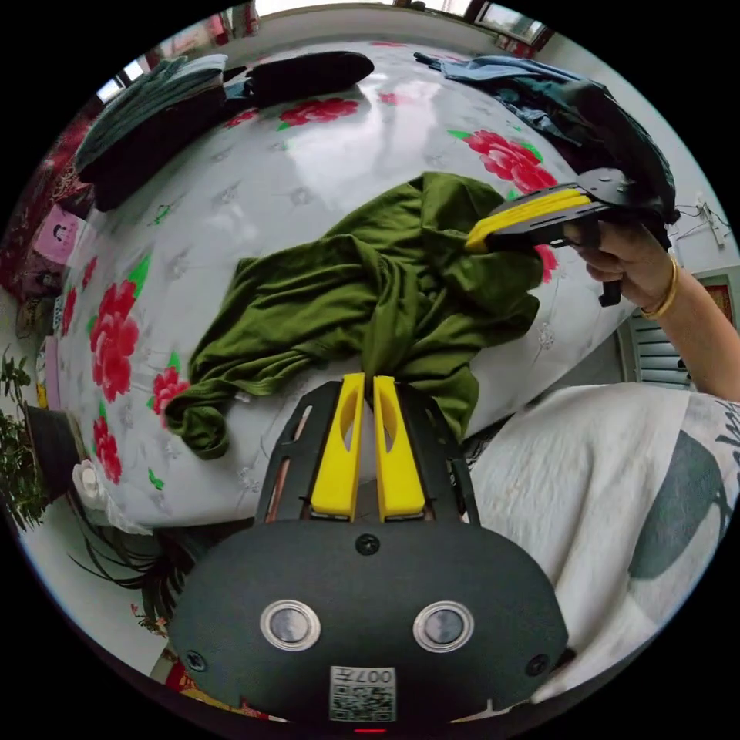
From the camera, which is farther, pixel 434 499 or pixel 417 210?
pixel 417 210

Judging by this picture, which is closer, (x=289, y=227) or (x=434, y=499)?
(x=434, y=499)

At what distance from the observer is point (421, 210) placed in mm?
192

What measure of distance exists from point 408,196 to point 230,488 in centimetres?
38.9

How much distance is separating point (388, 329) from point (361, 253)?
80 millimetres

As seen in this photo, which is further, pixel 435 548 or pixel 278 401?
pixel 278 401

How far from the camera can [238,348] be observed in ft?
0.598

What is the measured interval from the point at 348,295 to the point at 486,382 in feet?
0.537

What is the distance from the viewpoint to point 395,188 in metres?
0.194

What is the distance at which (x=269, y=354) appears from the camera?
0.617ft

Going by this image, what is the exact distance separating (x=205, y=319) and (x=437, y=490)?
0.268 meters

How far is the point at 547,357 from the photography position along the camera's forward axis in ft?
0.712

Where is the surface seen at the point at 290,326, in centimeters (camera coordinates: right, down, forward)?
(-7.4, -4.5, 18.6)

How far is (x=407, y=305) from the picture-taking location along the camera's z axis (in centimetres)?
18.0

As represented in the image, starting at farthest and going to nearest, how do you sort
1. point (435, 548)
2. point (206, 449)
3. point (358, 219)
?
point (358, 219), point (206, 449), point (435, 548)

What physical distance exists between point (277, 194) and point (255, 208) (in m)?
0.033

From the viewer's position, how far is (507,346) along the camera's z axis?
8.23 inches

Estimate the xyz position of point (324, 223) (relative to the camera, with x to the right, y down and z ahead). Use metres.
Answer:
(-0.054, -0.169, 0.202)

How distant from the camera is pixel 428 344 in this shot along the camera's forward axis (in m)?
0.186

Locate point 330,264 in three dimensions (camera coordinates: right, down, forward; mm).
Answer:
(-41, -107, 191)

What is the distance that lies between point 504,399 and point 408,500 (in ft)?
0.681

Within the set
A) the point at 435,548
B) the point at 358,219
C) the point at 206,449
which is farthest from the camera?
the point at 358,219

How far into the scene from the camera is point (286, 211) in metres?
0.199
